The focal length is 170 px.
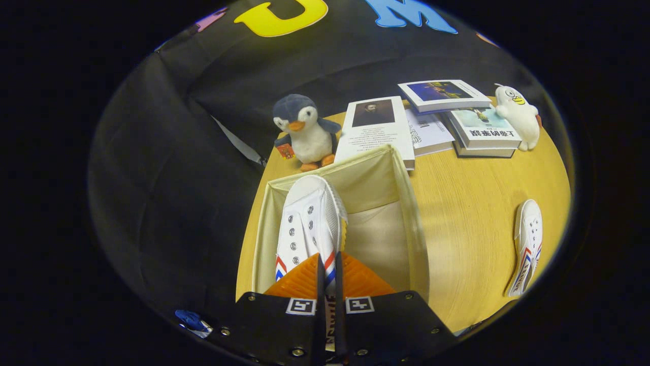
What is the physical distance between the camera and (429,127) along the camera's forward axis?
33.8cm

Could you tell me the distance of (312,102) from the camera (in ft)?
1.06

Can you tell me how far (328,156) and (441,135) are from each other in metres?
0.30

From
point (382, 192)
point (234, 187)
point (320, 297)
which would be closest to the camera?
point (320, 297)

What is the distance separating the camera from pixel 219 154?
0.69 meters

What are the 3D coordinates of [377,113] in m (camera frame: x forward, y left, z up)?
(0.387, -0.125, 0.232)

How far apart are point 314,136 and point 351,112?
16.2 cm

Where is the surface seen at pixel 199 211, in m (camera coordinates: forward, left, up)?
(0.580, 0.592, -0.116)

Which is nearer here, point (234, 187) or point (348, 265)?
point (348, 265)

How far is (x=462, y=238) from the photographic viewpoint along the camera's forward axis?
22.2 cm

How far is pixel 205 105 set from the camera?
0.56 m

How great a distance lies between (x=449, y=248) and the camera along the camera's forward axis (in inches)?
9.02

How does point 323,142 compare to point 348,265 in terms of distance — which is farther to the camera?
point 323,142

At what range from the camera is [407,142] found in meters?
0.30

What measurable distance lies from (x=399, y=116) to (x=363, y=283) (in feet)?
1.33

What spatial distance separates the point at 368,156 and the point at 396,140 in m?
0.16

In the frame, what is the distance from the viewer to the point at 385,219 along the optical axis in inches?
12.02

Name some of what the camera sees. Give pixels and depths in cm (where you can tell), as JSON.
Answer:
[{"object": "white shoe", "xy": [307, 223], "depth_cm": 15.1}, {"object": "round wooden table", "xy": [467, 223], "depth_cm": 23.0}, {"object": "open storage box", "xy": [401, 204]}, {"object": "white plush toy", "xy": [518, 114]}, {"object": "plush penguin", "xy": [304, 129], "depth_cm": 35.3}]
